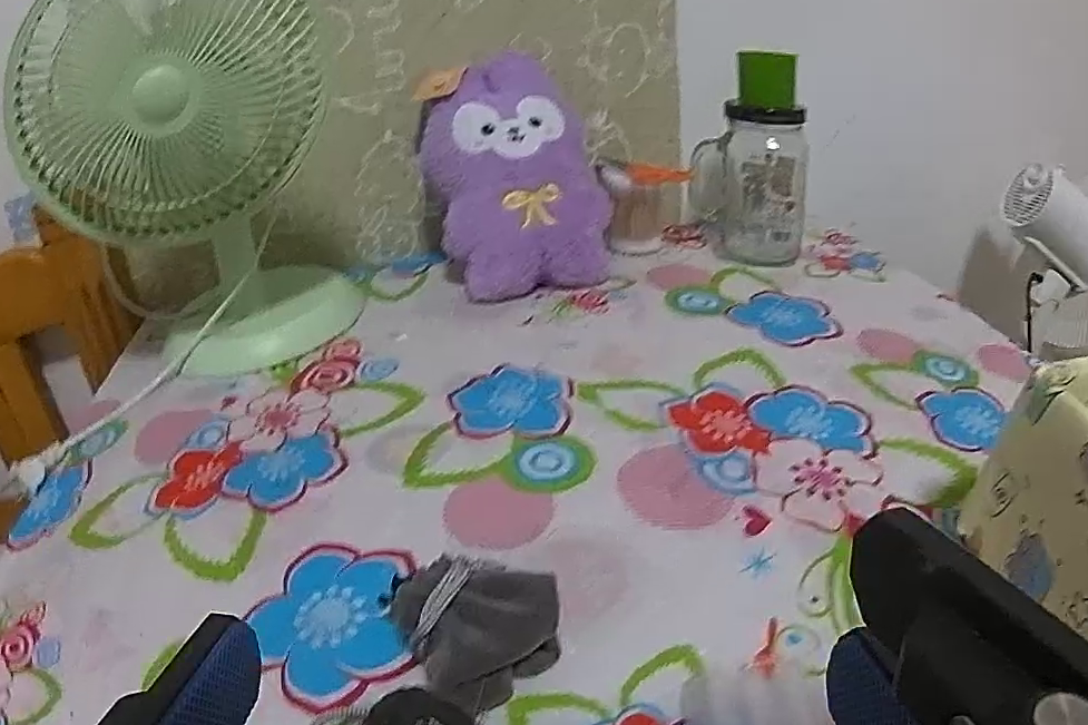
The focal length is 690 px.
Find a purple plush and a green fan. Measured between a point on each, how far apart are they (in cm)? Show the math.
Purple plush: pixel (505, 157), depth ≈ 50.7 cm
Green fan: pixel (170, 66), depth ≈ 31.2 cm
Offset across the image ≈ 18.4 cm
Depth offset = 50.7 - 31.2 = 19.5 cm
Distance = sqrt(offset across the image^2 + depth offset^2) = sqrt(18.4^2 + 19.5^2) = 26.8 cm
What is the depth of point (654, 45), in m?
0.582
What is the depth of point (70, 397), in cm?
61.2
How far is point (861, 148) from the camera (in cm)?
67.7
